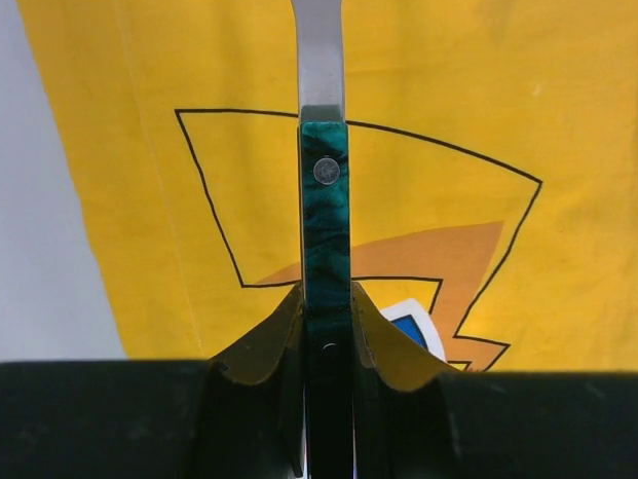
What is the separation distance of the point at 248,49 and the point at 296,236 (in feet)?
0.28

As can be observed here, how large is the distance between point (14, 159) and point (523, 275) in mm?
257

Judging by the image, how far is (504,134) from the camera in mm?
179

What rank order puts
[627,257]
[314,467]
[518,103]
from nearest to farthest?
[314,467], [518,103], [627,257]

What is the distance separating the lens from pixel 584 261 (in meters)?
0.20

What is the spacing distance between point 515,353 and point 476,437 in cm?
21.4

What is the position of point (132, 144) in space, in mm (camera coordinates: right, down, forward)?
(-88, -45, 189)

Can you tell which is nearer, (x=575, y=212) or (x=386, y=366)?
(x=386, y=366)

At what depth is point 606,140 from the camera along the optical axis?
178 millimetres

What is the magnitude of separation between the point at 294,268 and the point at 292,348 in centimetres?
12.0

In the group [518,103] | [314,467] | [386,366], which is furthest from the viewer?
[518,103]

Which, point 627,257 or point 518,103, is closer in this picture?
point 518,103

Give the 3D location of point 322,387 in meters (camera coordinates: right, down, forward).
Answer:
(0.001, 0.036, 0.097)

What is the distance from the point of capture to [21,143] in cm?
19.2

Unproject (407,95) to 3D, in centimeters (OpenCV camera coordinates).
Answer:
(3.9, -6.4, 17.6)

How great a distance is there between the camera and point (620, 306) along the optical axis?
204mm

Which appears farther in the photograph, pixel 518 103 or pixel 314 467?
pixel 518 103

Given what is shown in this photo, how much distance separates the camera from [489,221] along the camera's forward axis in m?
0.19

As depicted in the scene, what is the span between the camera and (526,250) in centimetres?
19.6

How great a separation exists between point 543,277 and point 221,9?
19.7 centimetres

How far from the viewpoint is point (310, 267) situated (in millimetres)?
98

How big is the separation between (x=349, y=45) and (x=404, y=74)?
1.04 inches

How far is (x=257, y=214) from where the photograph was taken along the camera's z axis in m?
0.20
